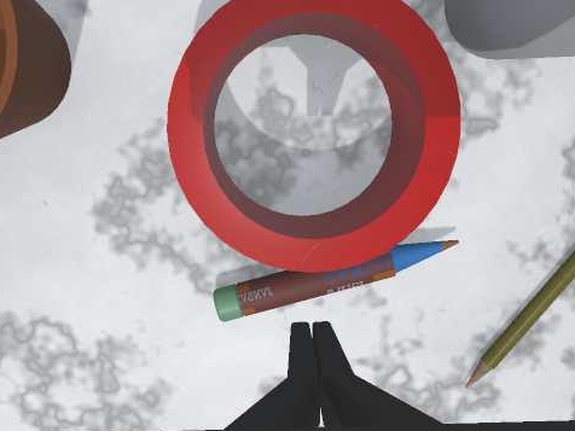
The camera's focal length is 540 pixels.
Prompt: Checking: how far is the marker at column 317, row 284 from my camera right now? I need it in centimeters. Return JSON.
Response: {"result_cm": 23.0}

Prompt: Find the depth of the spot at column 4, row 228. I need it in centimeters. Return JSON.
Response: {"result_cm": 23.3}

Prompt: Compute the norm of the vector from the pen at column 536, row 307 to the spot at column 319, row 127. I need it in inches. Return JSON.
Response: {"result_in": 5.0}

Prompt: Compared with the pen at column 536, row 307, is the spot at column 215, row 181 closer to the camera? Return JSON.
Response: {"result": true}

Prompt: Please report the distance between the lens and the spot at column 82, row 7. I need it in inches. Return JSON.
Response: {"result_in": 8.7}

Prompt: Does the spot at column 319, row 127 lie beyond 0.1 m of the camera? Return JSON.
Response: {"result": true}

